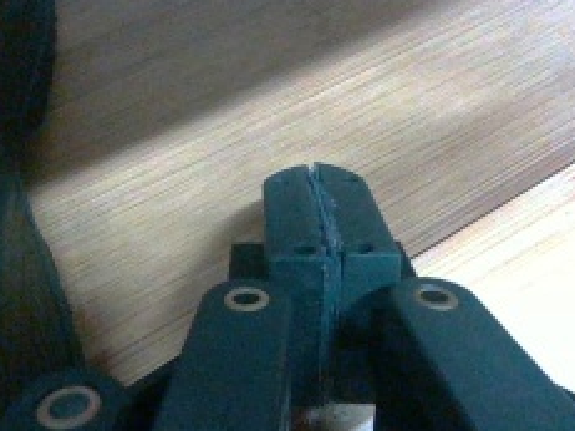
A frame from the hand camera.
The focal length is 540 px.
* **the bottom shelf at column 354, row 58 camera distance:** 14.3 cm
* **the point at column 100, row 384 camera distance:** 5.9 cm
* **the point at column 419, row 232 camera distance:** 11.7 cm
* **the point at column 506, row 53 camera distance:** 14.3 cm
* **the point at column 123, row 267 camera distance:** 11.4 cm
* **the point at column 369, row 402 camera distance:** 8.4 cm
